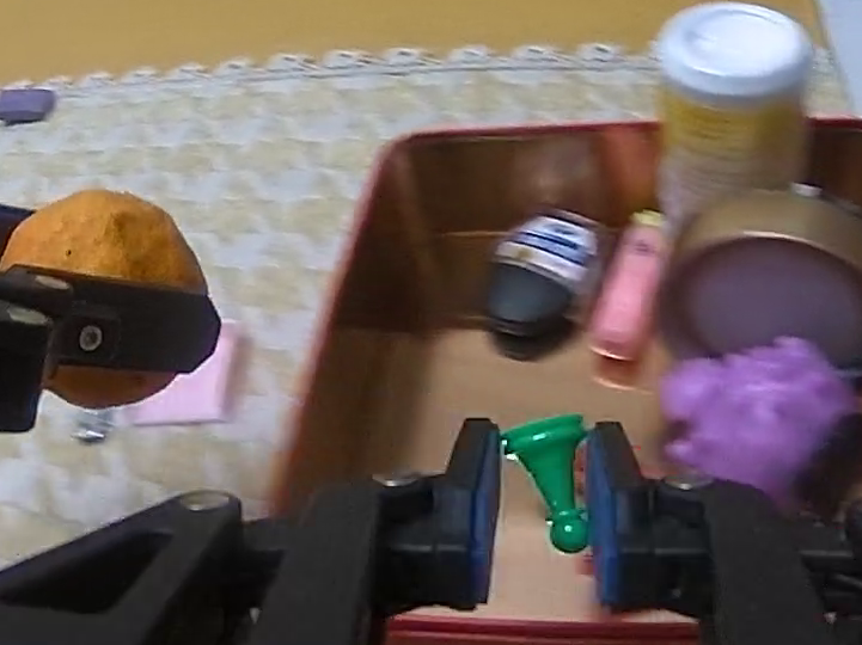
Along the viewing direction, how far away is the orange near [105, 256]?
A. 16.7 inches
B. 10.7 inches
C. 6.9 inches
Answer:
C
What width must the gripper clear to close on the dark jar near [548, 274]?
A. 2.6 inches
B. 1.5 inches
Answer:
B
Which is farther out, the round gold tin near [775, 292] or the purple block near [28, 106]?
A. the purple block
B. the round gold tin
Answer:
A
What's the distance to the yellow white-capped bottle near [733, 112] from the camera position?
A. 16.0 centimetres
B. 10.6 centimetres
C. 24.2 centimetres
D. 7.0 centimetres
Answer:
C
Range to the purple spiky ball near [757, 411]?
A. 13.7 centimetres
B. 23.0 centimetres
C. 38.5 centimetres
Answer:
B
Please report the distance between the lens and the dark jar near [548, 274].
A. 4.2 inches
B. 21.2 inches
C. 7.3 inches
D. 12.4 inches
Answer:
D
